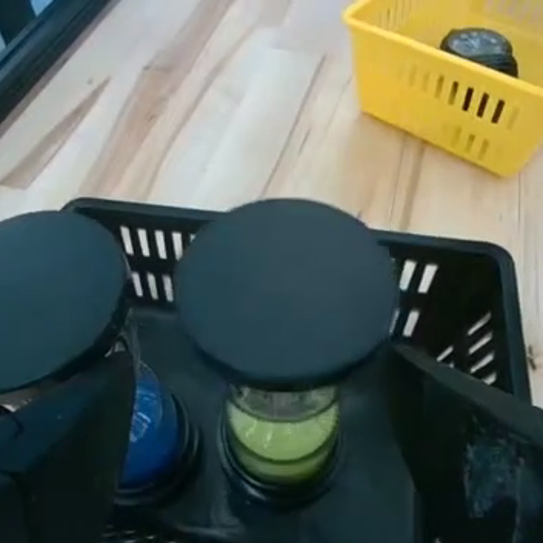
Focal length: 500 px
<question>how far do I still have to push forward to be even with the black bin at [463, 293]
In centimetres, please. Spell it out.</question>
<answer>six centimetres</answer>
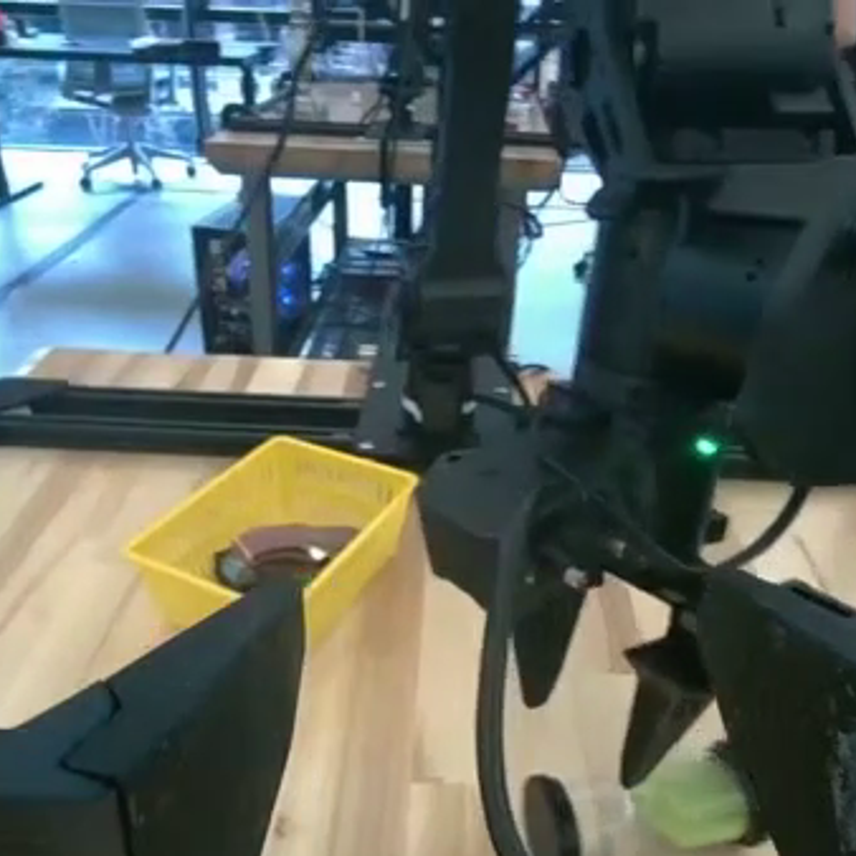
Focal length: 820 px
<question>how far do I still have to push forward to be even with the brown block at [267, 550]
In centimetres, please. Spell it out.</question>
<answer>thirty-four centimetres</answer>
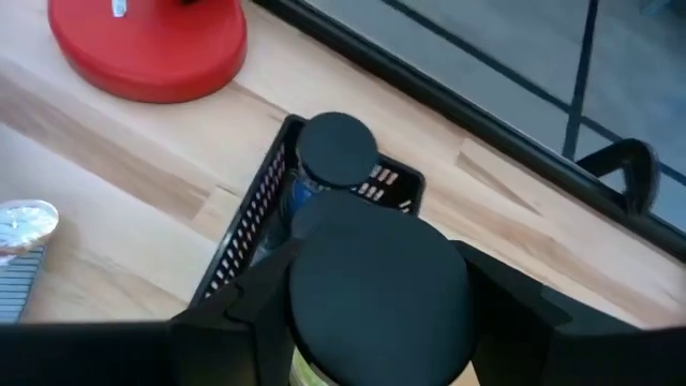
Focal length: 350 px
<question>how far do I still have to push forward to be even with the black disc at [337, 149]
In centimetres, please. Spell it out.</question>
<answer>nine centimetres</answer>
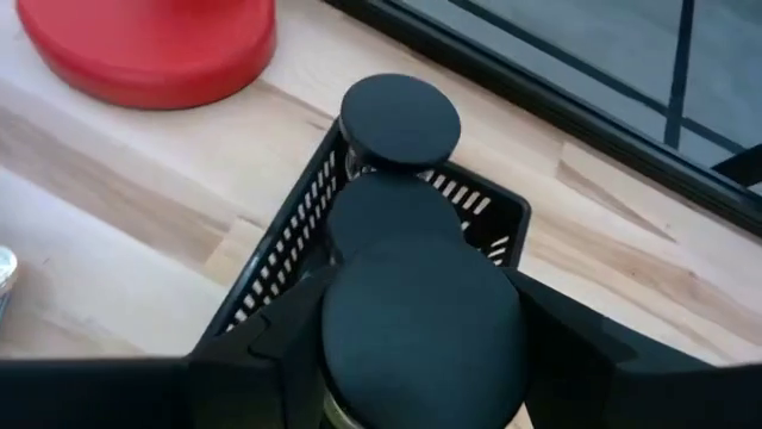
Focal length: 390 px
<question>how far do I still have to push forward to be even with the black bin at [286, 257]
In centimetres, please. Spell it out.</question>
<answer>seven centimetres</answer>
